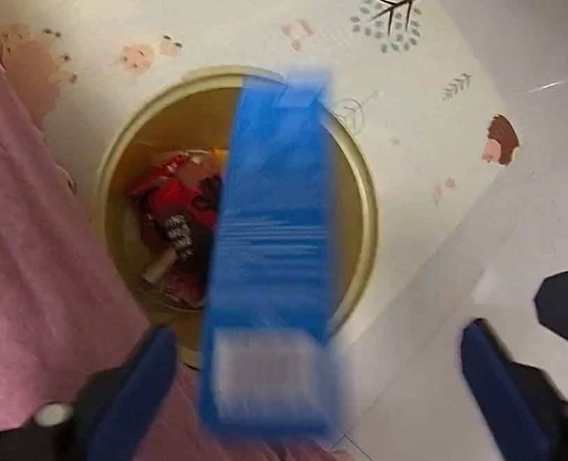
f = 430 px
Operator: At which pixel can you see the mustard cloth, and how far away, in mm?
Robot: I can't tell, because I don't see any mustard cloth.
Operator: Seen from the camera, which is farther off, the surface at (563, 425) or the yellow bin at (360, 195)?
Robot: the yellow bin at (360, 195)
